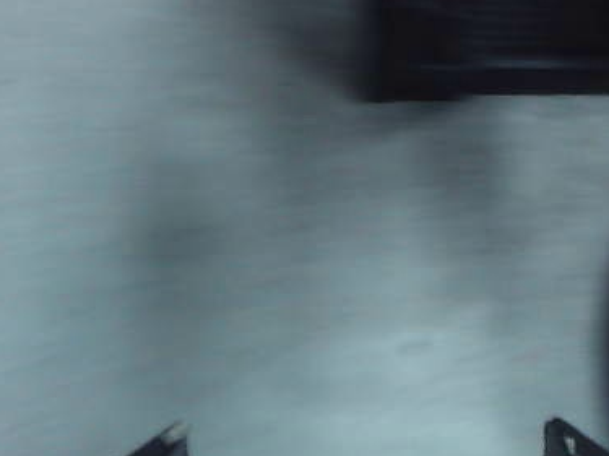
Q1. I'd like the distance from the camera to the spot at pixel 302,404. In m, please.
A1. Roughly 0.274 metres from the viewpoint.

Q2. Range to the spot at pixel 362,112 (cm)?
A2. 29.4 centimetres or so.

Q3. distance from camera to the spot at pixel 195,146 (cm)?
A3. Roughly 28.7 centimetres from the viewpoint.

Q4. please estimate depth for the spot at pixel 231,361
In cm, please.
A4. Depth: 27.5 centimetres.

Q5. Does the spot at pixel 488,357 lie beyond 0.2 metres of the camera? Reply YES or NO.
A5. YES

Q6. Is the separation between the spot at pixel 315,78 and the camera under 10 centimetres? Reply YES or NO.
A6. NO

